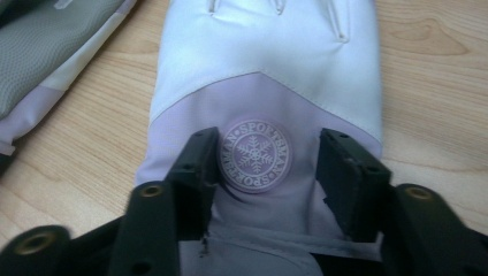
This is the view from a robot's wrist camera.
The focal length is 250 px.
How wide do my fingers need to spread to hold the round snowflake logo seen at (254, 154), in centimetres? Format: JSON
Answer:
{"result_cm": 2.5}
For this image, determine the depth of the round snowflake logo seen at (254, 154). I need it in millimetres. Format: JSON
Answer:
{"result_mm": 88}
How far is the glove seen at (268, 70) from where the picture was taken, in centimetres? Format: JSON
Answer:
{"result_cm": 10.4}
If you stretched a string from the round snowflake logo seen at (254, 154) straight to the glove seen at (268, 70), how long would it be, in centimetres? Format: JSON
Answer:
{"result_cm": 3.8}
